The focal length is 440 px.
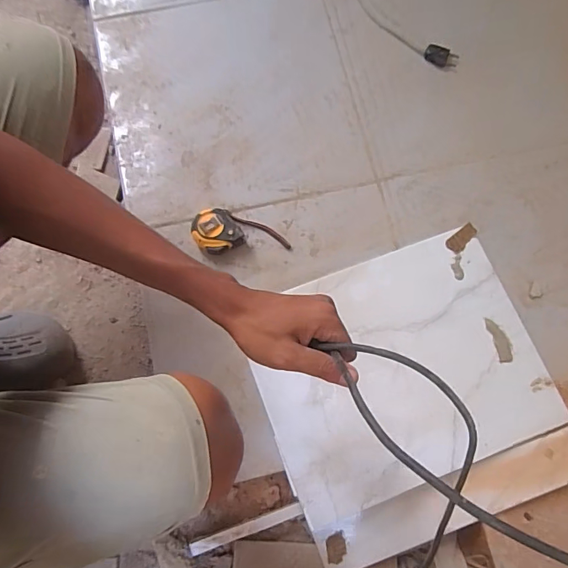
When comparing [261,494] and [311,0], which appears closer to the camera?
[261,494]

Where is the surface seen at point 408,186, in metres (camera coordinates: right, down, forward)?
(0.206, -0.155, 0.728)

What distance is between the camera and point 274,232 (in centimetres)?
70.7

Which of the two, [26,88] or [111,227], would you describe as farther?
[26,88]

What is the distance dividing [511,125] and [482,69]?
0.128 meters

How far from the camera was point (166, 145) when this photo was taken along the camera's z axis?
2.533 feet

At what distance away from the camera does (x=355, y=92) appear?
787mm

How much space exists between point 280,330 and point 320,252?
0.333 meters

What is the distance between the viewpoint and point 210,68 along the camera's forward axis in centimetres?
82.5

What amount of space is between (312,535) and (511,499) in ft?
0.921

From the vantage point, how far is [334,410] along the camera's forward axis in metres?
0.599

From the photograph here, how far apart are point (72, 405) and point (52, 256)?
52.2 cm

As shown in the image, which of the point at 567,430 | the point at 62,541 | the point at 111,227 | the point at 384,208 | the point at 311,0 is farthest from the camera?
the point at 311,0

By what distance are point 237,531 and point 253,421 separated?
5.91 inches

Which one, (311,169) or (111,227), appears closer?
(111,227)

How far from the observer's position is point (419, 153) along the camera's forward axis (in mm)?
751

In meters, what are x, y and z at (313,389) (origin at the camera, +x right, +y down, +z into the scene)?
(0.044, 0.153, 0.614)

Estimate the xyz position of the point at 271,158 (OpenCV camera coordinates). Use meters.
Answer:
(-0.018, -0.202, 0.752)

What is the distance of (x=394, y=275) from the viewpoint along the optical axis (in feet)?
2.193

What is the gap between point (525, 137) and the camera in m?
0.757

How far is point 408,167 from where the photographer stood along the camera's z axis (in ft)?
2.425

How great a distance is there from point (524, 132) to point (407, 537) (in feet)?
2.242

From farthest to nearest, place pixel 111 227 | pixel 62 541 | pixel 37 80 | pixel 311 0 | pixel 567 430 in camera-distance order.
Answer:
pixel 311 0 → pixel 567 430 → pixel 37 80 → pixel 111 227 → pixel 62 541
